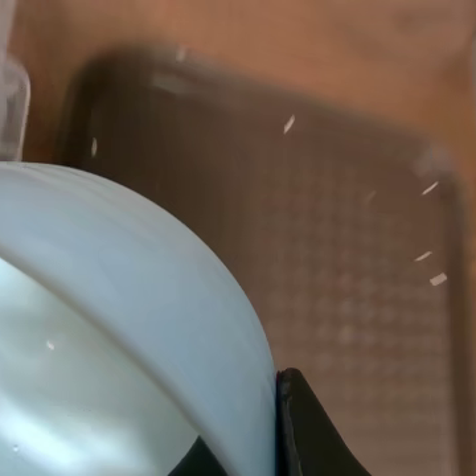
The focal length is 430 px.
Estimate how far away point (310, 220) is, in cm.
30.0
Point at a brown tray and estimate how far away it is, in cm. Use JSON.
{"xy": [311, 191], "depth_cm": 30.6}
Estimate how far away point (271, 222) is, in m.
0.29
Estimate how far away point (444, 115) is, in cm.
39.1
